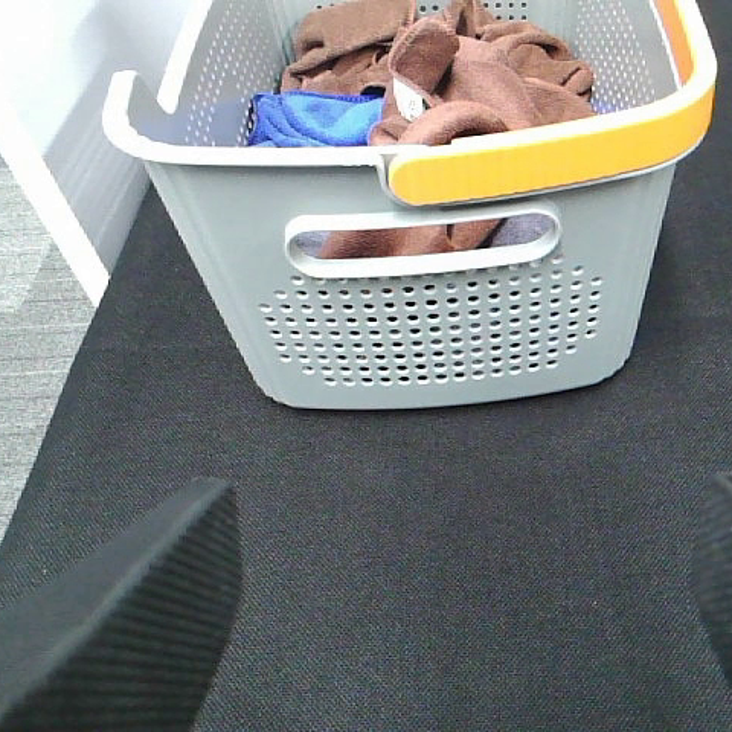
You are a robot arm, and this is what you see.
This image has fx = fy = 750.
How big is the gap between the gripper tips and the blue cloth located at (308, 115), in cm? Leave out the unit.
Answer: 43.9
